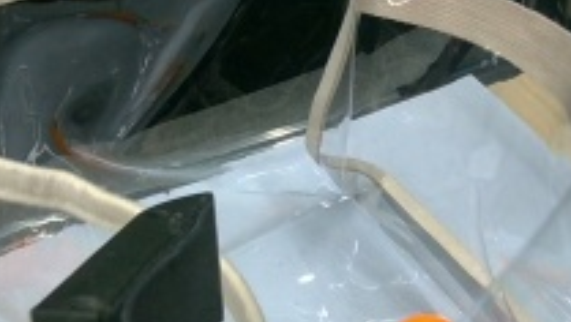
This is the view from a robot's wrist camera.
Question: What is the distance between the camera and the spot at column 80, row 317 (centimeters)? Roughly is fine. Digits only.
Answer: 7

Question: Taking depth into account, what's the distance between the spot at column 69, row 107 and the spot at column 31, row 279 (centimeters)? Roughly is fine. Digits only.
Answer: 16

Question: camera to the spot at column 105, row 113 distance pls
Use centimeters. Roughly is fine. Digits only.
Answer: 27

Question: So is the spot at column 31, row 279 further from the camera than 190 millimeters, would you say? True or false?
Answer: true

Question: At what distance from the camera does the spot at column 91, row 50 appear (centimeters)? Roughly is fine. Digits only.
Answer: 24

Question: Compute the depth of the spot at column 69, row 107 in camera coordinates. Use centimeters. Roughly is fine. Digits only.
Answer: 25

